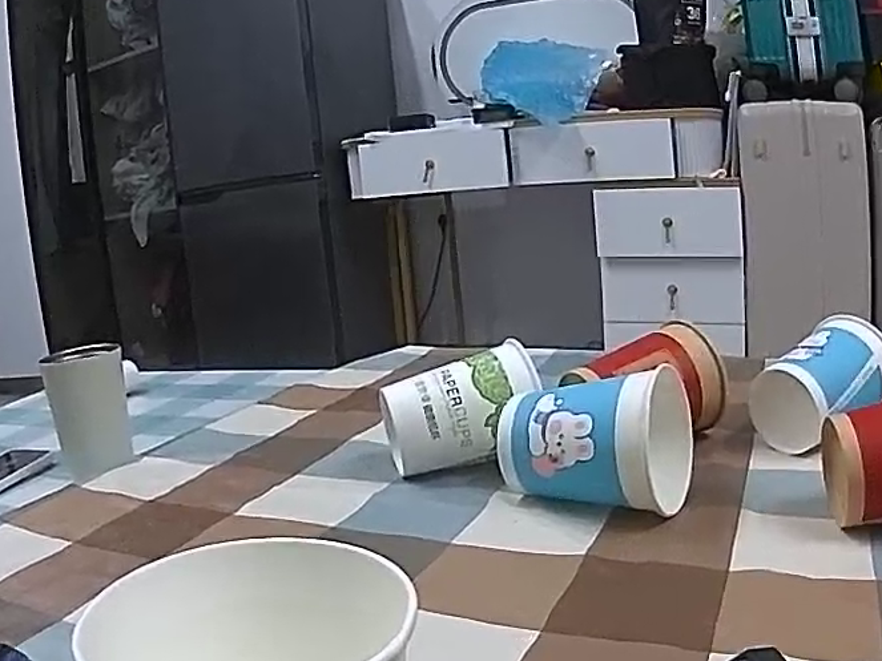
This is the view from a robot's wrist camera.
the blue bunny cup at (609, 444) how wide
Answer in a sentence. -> The breadth of the blue bunny cup at (609, 444) is about 59 millimeters.
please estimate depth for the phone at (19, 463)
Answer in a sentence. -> From where the picture was taken, the phone at (19, 463) is about 873 millimeters away.
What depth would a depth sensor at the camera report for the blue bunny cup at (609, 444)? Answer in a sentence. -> From the look of it, the blue bunny cup at (609, 444) is 369 millimeters from the camera.
